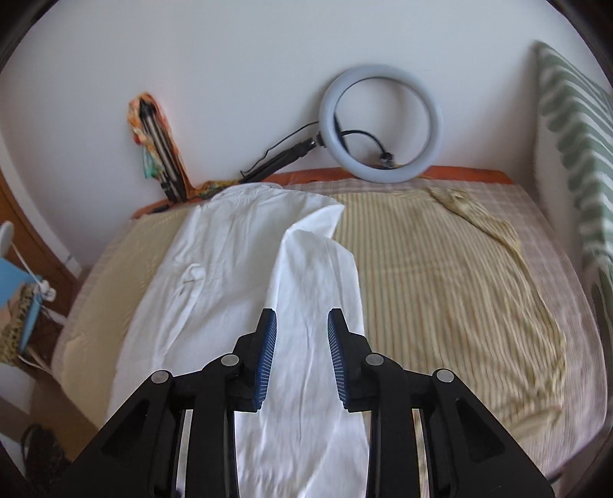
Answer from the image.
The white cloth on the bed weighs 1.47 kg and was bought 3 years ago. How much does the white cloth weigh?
The white cloth weighs 1.47 kg.
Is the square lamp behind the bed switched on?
The lamp is ring-shaped, and looks off.
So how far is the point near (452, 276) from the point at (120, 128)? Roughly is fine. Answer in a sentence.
Going straight from the point near (452, 276) to the point at (120, 128) covers 785 mm.
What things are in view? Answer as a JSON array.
["bed", "white cloth", "tan bedspread", "ring-shaped lamp", "colourful scarf", "green and white fabric", "black gripper fingers"]
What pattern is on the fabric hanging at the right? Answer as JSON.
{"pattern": "stripes", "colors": ["green", "white"]}
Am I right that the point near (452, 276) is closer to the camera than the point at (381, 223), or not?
yes
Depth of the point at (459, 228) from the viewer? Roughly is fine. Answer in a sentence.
From where the picture was taken, the point at (459, 228) is about 302 mm away.
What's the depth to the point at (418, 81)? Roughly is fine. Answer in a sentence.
In camera coordinates, the point at (418, 81) has a depth of 299 mm.
